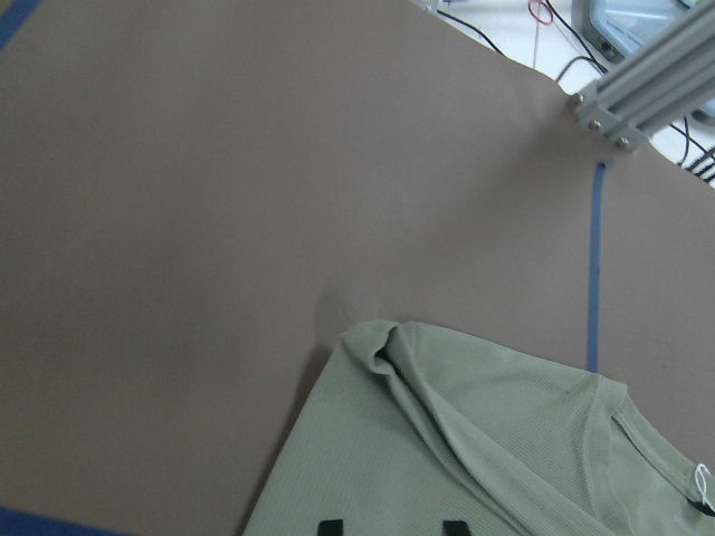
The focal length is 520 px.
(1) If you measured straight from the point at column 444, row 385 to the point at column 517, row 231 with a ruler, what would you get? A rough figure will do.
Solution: Approximately 13 cm.
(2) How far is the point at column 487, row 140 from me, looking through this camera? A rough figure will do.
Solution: Approximately 38 cm.
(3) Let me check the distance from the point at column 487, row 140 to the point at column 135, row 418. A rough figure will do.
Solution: Approximately 30 cm.
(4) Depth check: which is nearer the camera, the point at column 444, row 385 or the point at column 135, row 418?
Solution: The point at column 135, row 418.
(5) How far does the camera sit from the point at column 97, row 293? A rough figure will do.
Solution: Approximately 23 cm.
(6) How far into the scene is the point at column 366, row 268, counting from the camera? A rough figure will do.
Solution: Approximately 30 cm.
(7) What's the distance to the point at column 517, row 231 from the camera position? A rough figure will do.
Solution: Approximately 37 cm.
